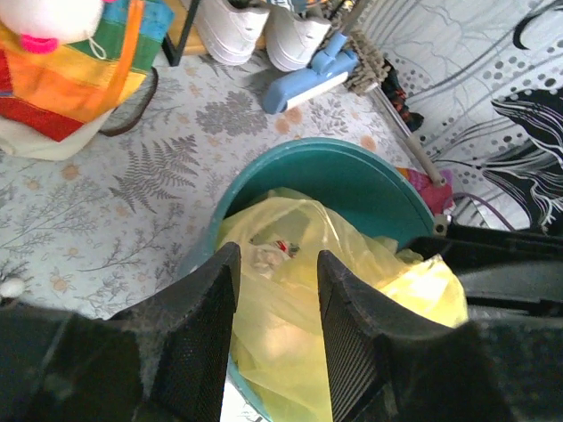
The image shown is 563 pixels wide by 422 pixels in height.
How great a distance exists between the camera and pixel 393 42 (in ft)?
2.651

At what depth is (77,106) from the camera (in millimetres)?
433

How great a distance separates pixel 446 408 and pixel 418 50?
0.879 metres

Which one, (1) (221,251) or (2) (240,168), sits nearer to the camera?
(1) (221,251)

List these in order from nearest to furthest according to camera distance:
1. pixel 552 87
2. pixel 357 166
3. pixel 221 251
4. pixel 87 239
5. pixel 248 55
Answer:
1. pixel 221 251
2. pixel 357 166
3. pixel 87 239
4. pixel 248 55
5. pixel 552 87

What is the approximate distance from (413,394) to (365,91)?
783 millimetres

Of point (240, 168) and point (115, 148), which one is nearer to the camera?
point (115, 148)

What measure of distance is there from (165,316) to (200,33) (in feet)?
1.894

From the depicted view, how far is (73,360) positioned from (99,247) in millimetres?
461

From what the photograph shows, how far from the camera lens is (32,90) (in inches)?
16.11

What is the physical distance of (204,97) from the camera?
581 millimetres

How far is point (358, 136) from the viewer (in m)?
0.732

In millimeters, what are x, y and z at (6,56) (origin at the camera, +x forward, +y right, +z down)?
(406, -325, -183)

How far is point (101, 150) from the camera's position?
1.574ft

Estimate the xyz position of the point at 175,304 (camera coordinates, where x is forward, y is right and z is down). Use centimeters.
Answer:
(8.3, -2.6, 2.2)

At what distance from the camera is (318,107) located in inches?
27.58

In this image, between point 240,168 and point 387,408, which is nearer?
point 387,408

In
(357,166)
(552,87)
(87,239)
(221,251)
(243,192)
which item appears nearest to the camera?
(221,251)

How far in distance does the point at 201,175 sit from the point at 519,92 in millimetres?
631

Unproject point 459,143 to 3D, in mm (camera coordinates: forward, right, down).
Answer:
(803, 415, -157)

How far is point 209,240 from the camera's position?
0.235 meters

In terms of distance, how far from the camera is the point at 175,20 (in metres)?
0.539

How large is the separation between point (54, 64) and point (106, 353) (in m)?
0.515
